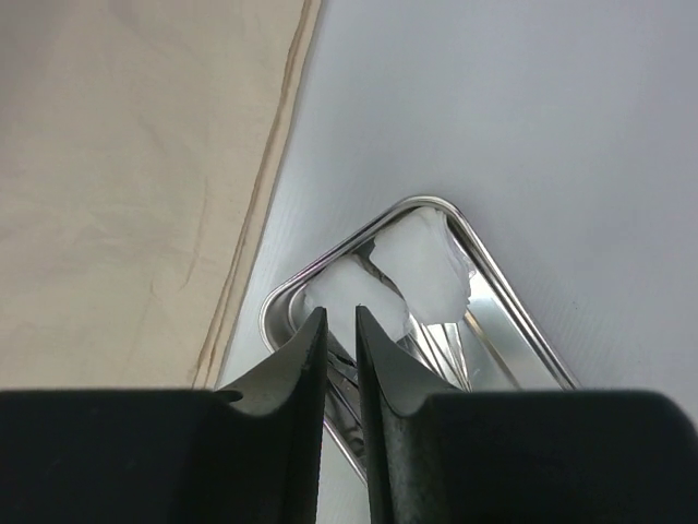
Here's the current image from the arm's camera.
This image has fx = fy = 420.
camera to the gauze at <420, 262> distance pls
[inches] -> 11.0 inches
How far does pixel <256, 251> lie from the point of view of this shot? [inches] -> 12.9 inches
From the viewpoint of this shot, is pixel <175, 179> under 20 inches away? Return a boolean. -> true
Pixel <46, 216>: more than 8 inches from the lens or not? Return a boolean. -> true
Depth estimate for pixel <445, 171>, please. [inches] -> 12.0 inches
